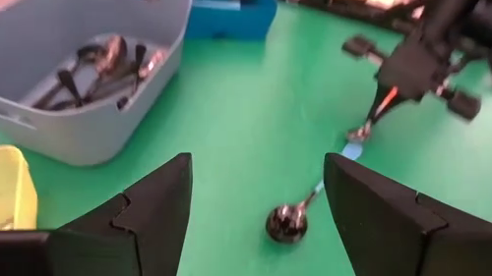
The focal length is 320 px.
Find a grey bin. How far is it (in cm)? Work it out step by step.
Pixel: (2, 60)
Endpoints: (16, 3), (154, 102)
Apparent size = √((154 − 16)² + (102 − 3)²) = 170 px
Real size ≈ 19.7 cm
Distance from the camera = focal length × real size / apparent size = 320 × 19.7 / 170 = 37.1 cm
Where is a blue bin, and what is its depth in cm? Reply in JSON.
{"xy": [242, 24], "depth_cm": 53.6}
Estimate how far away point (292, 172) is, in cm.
39.3
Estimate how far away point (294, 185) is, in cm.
38.1
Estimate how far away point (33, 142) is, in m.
0.336
